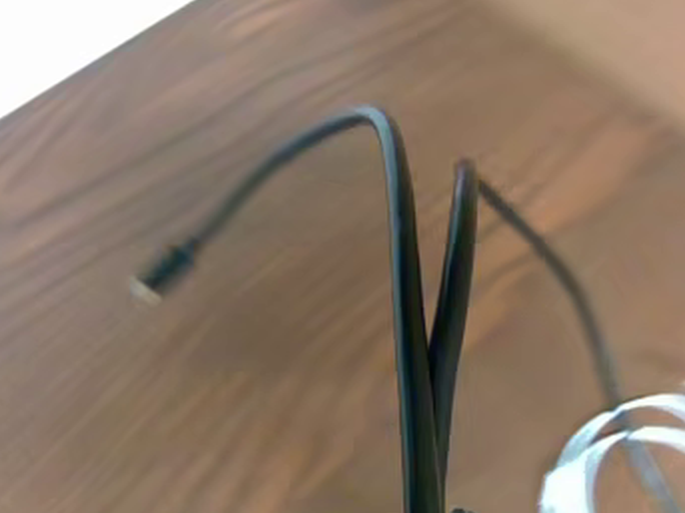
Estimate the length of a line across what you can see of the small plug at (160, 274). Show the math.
Real size ≈ 4.3 cm
Opposite edges: (138, 297), (187, 248)
Apparent size = √((187 - 138)² + (297 - 248)²) = 69 px
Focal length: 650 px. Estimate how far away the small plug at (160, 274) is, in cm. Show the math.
Depth = focal length · real size / apparent size = 650 · 4.3 / 69 = 40.5 cm
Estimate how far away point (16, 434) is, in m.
0.359
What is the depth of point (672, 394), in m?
0.358
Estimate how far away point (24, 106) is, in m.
0.461
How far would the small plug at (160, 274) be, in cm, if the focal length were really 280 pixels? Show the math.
Depth = focal length · real size / apparent size = 280 · 4.3 / 69 = 17.4 cm
